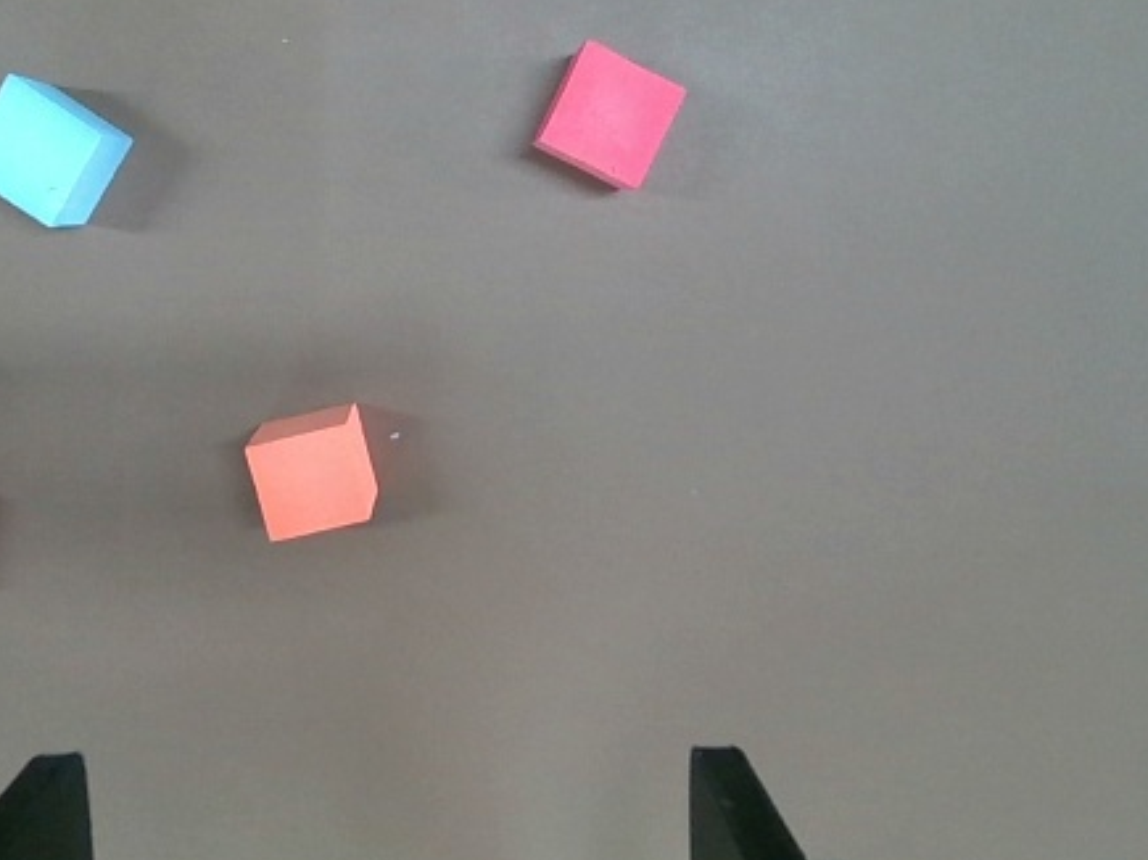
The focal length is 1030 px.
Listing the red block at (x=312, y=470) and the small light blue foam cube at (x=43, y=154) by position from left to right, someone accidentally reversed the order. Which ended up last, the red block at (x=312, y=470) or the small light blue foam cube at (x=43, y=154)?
The small light blue foam cube
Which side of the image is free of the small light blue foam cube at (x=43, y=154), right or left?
Right
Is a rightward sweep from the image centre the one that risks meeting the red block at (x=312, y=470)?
No
